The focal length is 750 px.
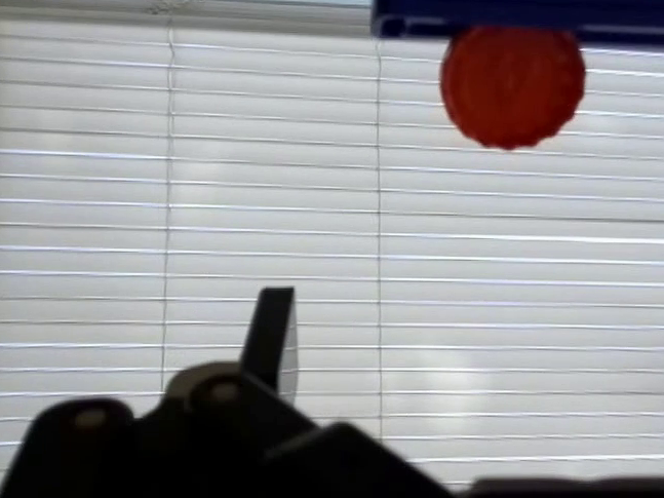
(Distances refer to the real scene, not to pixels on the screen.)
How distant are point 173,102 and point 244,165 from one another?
0.086 metres

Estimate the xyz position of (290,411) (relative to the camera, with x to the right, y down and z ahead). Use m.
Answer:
(-0.006, 0.024, 0.111)

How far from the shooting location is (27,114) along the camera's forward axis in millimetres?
675

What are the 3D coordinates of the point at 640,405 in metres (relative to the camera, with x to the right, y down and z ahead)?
(0.304, 0.153, 0.736)

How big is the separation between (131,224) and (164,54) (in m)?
0.157

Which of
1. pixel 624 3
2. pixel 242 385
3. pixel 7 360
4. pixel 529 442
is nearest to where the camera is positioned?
pixel 242 385

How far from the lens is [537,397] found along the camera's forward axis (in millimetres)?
723

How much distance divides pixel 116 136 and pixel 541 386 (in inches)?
18.18

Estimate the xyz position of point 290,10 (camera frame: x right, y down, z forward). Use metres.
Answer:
(-0.038, -0.221, 0.691)

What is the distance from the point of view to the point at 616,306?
28.90 inches

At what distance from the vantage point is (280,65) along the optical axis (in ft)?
2.287

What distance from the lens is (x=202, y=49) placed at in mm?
690

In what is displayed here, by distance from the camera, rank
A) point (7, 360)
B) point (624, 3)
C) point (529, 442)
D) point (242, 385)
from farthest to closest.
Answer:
point (529, 442)
point (7, 360)
point (624, 3)
point (242, 385)

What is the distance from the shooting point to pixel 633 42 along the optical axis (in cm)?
16.2

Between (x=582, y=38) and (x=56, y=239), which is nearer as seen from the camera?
(x=582, y=38)

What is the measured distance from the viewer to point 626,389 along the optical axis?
2.409 feet

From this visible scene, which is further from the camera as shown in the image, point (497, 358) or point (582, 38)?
point (497, 358)

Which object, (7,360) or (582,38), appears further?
(7,360)

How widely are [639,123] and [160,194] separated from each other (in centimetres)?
47.2

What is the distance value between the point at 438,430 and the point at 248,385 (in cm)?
62.4

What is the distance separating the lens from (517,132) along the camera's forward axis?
0.526ft

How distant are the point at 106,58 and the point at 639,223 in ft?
1.752

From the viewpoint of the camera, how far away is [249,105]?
27.35 inches
